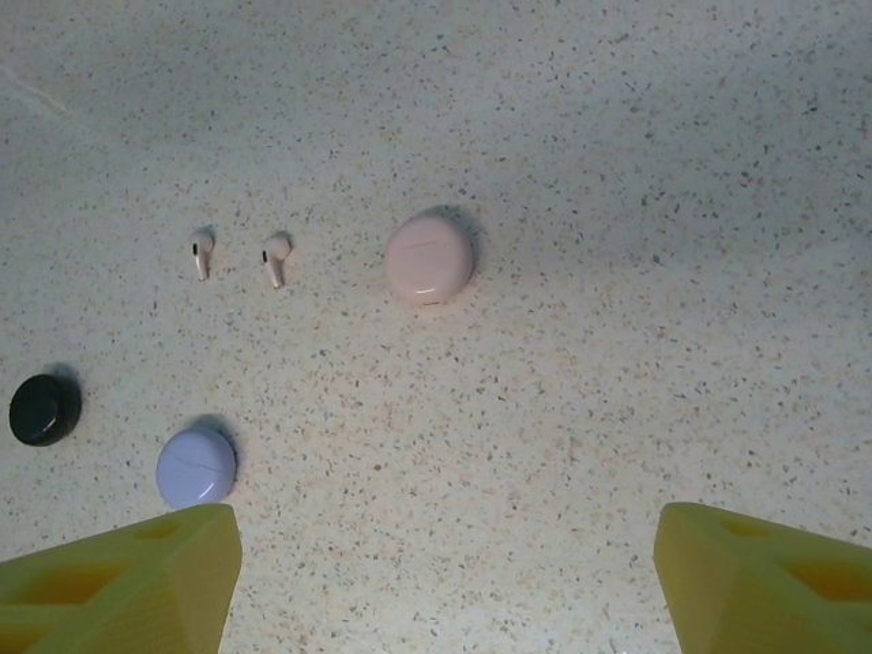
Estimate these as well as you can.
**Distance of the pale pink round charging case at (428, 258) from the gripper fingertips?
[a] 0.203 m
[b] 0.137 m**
[a] 0.203 m

